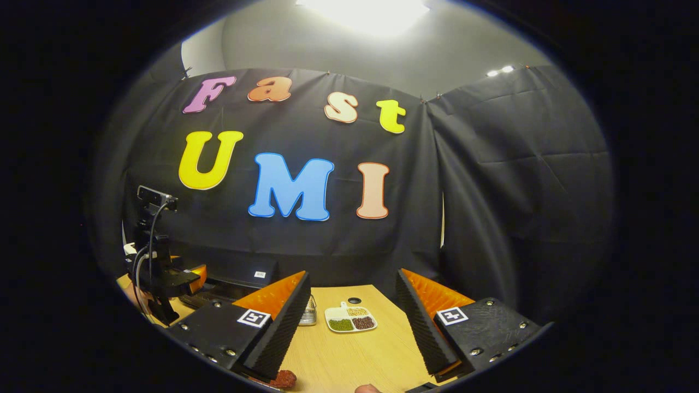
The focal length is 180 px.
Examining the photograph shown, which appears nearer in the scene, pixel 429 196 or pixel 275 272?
pixel 275 272

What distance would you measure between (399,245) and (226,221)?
0.829 meters

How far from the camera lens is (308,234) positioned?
2.338ft

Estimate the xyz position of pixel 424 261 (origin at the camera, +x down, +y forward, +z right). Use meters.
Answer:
(0.376, 0.843, 0.396)

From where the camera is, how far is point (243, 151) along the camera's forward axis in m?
0.637

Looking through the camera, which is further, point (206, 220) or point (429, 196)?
point (429, 196)

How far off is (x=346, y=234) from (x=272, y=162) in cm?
48.6

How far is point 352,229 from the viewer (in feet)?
2.553

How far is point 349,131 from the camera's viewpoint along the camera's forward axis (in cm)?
82.0

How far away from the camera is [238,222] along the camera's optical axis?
61.7 centimetres

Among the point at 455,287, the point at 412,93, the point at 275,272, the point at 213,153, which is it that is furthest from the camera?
the point at 412,93

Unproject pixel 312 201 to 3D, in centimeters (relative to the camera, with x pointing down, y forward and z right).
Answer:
(0.4, 72.9, -16.4)

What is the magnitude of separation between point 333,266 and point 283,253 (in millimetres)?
231

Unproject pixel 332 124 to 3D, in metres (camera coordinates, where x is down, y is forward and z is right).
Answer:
(-0.430, 0.792, -0.095)

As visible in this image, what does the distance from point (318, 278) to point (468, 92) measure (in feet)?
4.953

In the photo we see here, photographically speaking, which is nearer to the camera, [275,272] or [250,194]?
[275,272]

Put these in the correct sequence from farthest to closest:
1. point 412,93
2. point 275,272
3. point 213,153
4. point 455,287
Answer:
point 412,93
point 455,287
point 213,153
point 275,272

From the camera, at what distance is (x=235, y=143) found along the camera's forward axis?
0.625 metres

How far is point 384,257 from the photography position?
0.817 m

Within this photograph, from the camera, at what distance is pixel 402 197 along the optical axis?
2.891 ft

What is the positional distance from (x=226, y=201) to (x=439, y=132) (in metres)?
1.240

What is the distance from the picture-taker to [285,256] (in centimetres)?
66.7

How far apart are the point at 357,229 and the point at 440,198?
50.7 cm
